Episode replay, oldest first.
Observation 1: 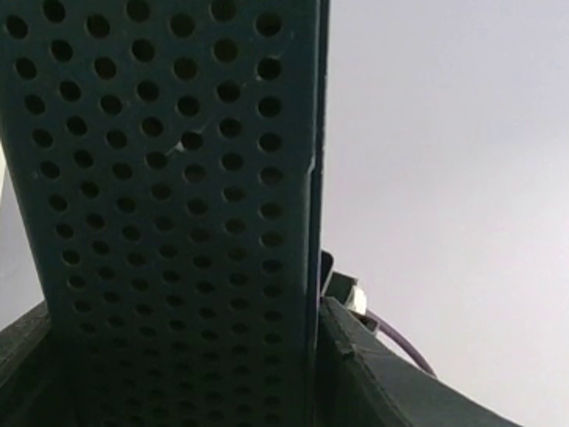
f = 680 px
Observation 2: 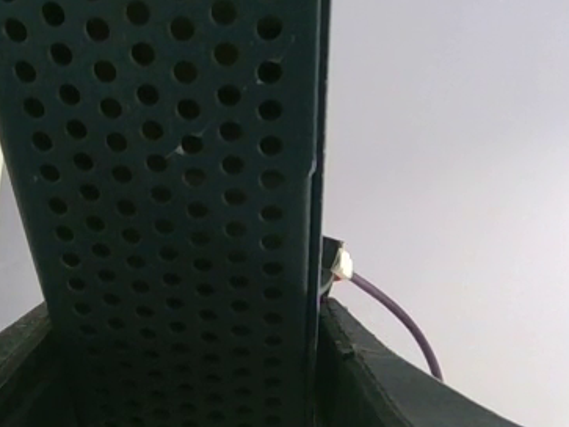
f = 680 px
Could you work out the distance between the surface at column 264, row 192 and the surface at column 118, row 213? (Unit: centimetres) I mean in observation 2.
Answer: 2.2
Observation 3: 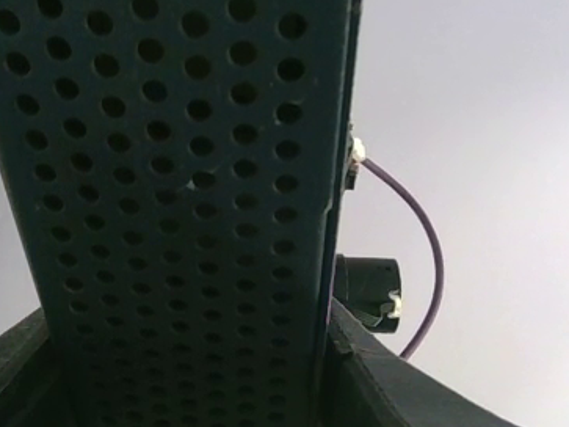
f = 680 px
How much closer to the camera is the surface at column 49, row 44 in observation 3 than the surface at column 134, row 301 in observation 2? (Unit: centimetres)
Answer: 2.6
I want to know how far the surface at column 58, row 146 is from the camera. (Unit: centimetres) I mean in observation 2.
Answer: 9.1
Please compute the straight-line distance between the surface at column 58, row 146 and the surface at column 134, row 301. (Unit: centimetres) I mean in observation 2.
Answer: 2.9
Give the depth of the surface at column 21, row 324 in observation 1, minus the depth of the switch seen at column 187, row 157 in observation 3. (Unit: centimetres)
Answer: 2.5
